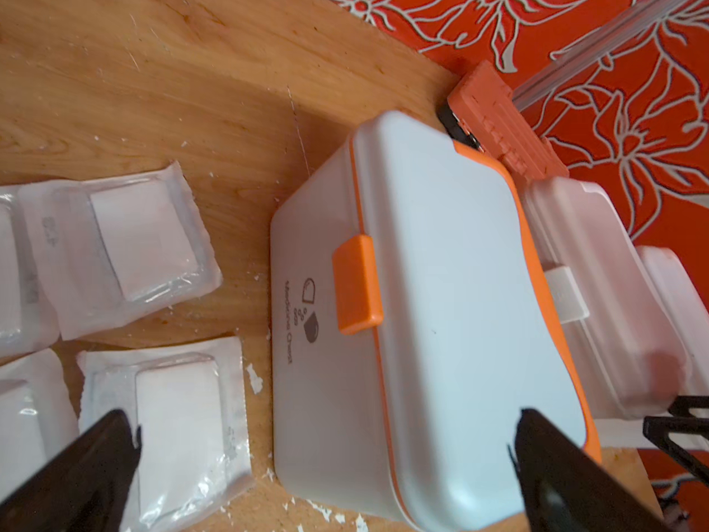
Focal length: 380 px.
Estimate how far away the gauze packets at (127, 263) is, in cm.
25.4
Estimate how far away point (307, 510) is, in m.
0.262
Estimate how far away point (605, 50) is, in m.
0.731
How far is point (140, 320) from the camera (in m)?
0.250
